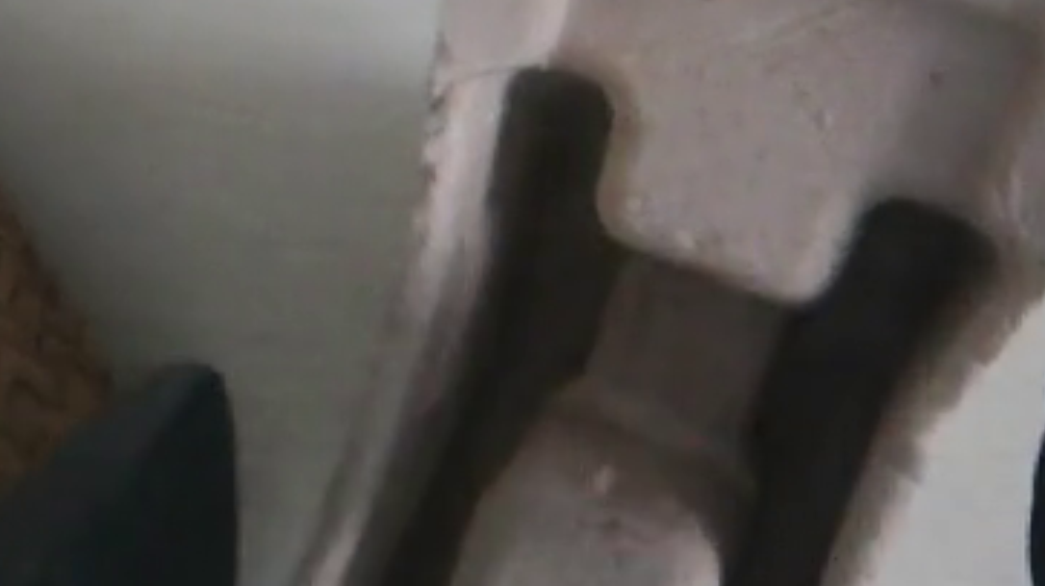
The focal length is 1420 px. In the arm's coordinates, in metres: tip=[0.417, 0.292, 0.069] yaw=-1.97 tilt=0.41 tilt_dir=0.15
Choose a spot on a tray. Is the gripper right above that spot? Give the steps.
Tray: at (734, 318)
Spot straight below the gripper: (692, 392)
Gap right in the picture ≈ 0.005 m
Gap up in the picture ≈ 0.007 m
Picture right, in the arm's axes = (cos(yaw), sin(yaw)) = (cos(-1.97), sin(-1.97)) = (-0.389, -0.921)
Picture up, in the arm's axes = (-sin(yaw), cos(yaw)) = (0.921, -0.389)
Move = gap right × picture right + gap up × picture up = 0.005 × (-0.389, -0.921) + 0.007 × (0.921, -0.389) = (0.005, -0.007) m
Goal = tip + move = (0.417, 0.292) + (0.005, -0.007) = (0.422, 0.285) m
Distance to move = √(0.005² + (-0.007)²) = 0.009 m
Lined up (within 0.02 m)? 0.009 < 0.02, so yes
